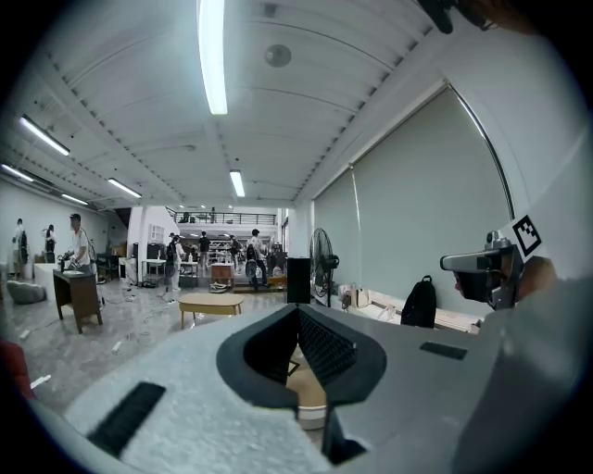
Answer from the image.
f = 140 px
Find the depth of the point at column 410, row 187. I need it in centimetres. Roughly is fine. 117 cm.
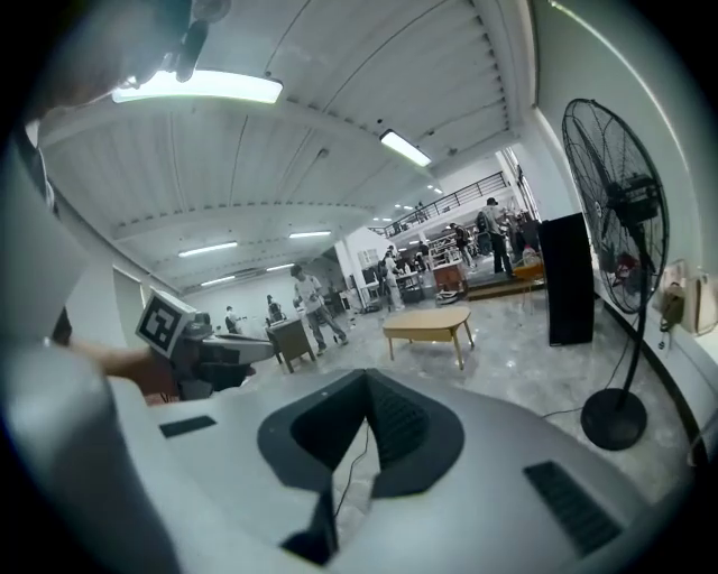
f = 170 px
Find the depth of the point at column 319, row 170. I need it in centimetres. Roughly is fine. 232 cm.
